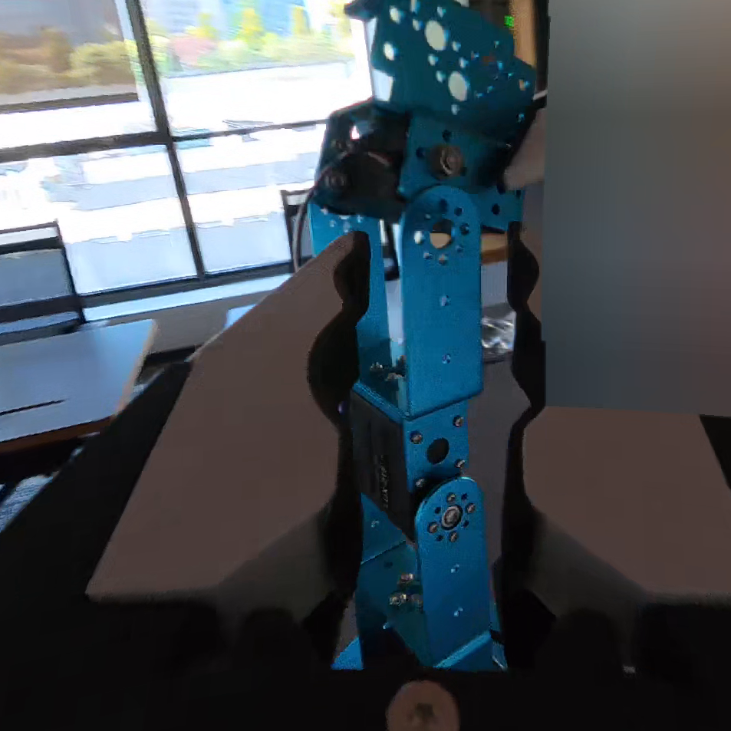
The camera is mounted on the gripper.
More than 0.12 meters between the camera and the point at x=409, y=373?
yes

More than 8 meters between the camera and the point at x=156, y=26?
no

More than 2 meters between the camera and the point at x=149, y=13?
yes

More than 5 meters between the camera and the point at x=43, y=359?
no

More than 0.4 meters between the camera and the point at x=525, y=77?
no

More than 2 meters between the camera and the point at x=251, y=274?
yes

